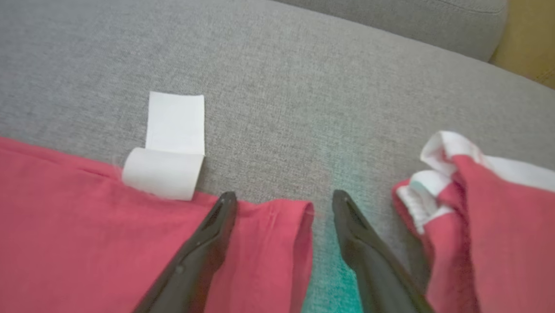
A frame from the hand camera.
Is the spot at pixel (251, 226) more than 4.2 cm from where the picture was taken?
Yep
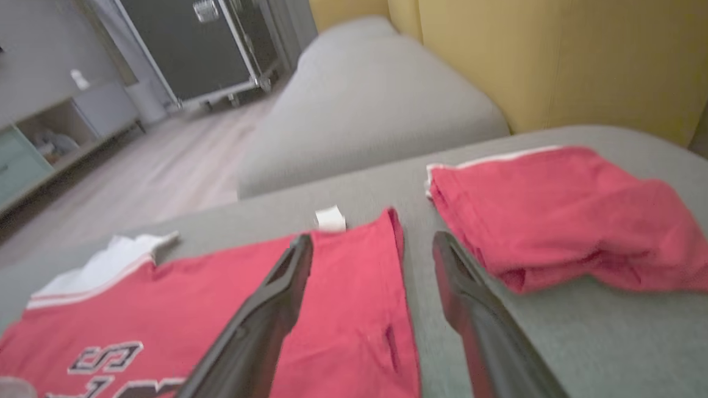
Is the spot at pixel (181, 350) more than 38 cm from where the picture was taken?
Nope
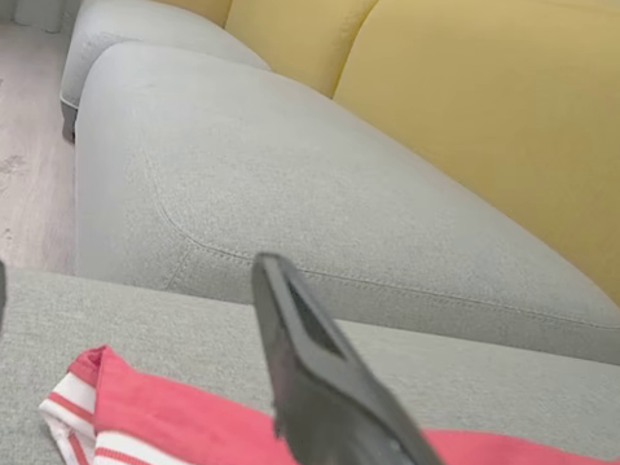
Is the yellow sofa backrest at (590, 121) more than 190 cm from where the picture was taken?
Nope
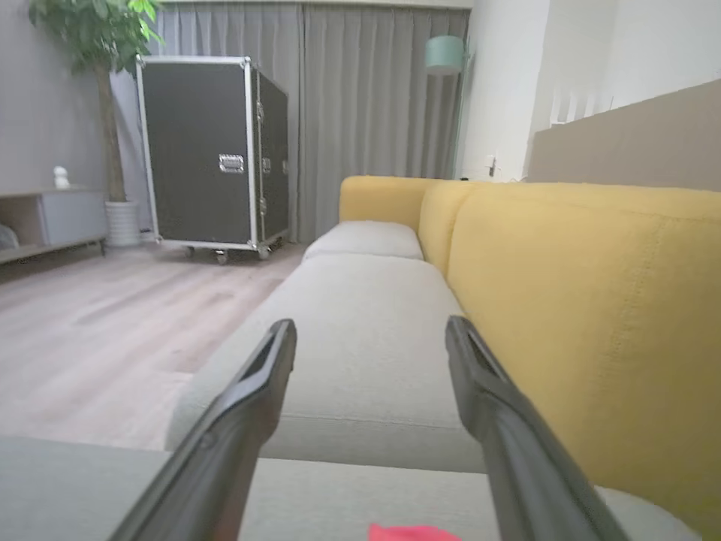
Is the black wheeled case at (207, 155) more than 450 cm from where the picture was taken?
Nope
